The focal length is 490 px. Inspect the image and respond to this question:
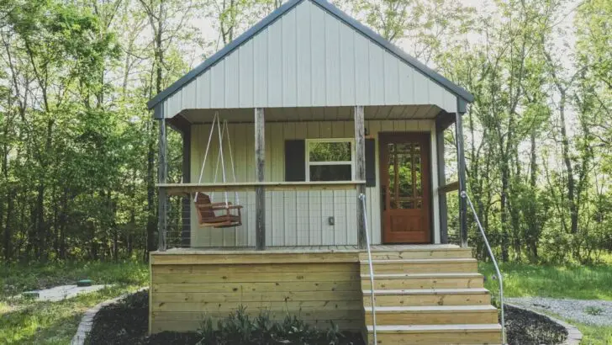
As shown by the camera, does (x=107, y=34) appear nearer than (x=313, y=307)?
No

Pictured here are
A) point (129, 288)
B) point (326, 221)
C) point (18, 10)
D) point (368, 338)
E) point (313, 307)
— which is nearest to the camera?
point (368, 338)

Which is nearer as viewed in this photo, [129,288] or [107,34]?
[129,288]

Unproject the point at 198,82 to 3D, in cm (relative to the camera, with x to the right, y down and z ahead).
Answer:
(-147, -124, 670)

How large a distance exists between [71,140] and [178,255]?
9236 millimetres

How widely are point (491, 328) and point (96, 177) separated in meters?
11.0

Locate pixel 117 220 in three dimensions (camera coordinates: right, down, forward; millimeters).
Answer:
(-5604, 1435, 14484)

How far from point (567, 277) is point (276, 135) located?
24.4 ft

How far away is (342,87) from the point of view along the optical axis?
264 inches

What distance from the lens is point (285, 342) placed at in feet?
17.9

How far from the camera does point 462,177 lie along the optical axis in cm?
641

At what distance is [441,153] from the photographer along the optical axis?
8.07 meters

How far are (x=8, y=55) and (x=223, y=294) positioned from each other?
13045 mm

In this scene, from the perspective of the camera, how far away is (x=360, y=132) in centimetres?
650

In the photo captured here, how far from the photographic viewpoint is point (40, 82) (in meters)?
14.5

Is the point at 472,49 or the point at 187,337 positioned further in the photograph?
the point at 472,49

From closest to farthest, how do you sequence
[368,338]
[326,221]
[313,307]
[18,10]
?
[368,338]
[313,307]
[326,221]
[18,10]

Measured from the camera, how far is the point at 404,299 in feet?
18.1

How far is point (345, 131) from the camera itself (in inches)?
326

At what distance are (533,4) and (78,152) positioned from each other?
552 inches

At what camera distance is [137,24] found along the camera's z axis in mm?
18297

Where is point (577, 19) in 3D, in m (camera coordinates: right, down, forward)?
(8.73, -4.90, 15.66)

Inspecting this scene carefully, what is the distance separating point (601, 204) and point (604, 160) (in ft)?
4.42
